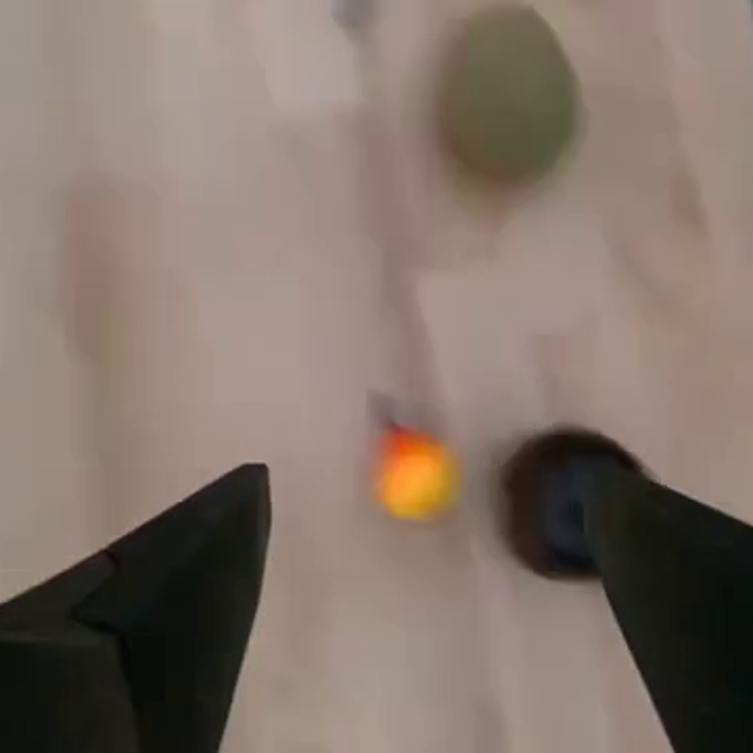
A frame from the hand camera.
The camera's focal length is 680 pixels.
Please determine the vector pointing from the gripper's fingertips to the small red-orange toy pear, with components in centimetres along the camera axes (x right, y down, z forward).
[0.8, 1.3, 14.2]

